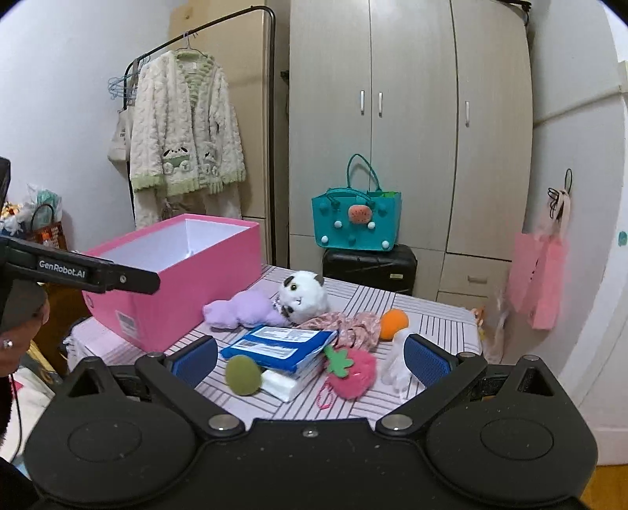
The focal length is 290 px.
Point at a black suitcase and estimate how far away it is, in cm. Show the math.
Position in the image: (369, 267)
Edge pixels: (323, 253), (416, 272)
Apparent size = √((416 − 323)² + (272 − 253)²) = 95 px
Physical size ≈ 34.6 cm
Distance from the camera = focal length × physical size / apparent size = 290 × 34.6 / 95 = 105.6 cm
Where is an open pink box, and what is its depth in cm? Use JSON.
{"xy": [177, 283], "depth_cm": 36.2}
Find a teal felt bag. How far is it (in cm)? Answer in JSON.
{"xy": [355, 222], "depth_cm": 99.9}
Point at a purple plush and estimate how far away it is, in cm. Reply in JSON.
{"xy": [241, 308], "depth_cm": 40.7}
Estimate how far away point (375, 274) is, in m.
1.035
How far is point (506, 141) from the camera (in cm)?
88.6
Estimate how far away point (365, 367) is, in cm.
29.9
